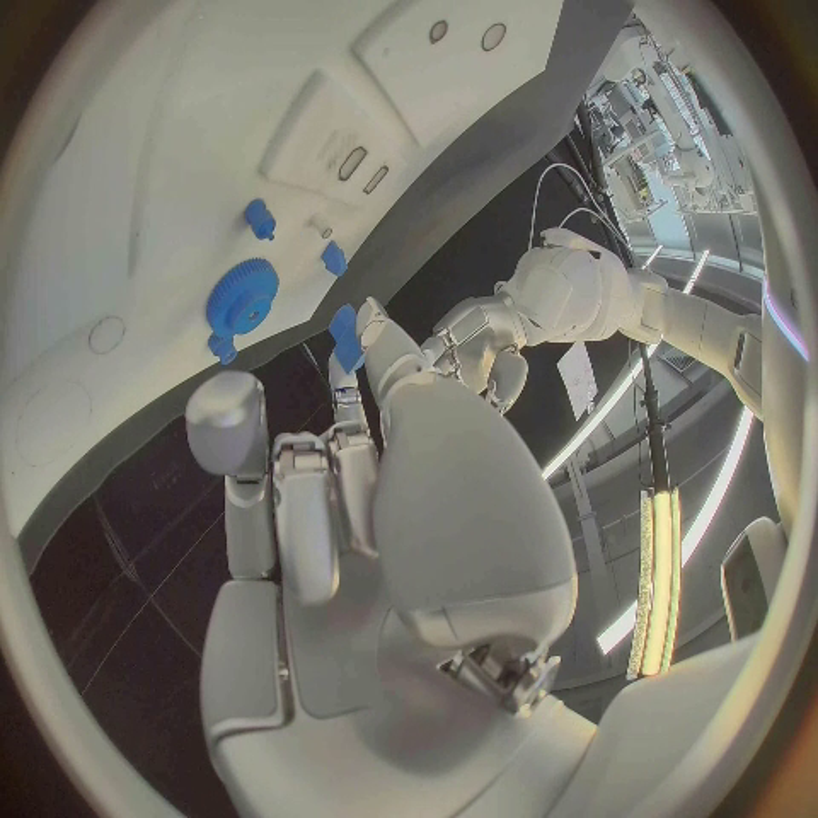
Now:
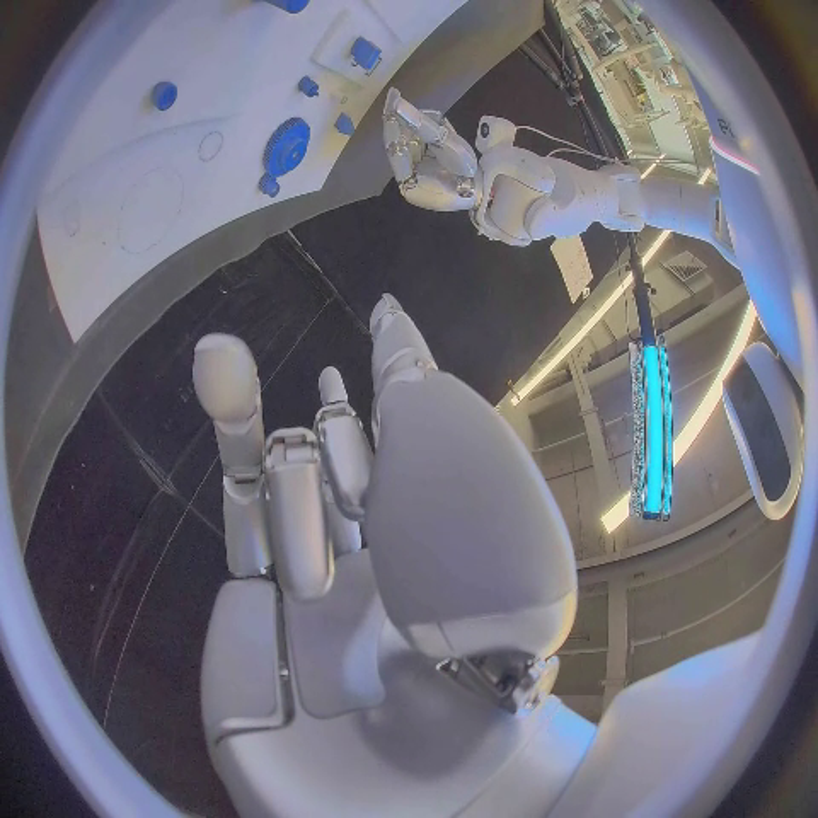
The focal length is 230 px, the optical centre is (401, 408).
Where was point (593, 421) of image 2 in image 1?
[591, 526]
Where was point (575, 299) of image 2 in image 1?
[578, 416]
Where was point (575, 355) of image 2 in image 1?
[573, 456]
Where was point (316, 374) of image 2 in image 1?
hidden
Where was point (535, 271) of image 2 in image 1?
[541, 389]
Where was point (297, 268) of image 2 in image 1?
[292, 365]
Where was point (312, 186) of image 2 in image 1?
[297, 318]
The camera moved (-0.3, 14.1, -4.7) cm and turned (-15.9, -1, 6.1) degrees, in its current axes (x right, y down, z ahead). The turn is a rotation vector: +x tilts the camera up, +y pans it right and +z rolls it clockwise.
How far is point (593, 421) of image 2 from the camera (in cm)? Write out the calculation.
In image 1: (591, 526)
Lens distortion: too large to triangulate
Estimated depth ≈ 196.1 cm
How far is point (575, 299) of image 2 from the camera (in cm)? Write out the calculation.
In image 1: (578, 416)
Lens distortion: too large to triangulate
Estimated depth ≈ 102.5 cm
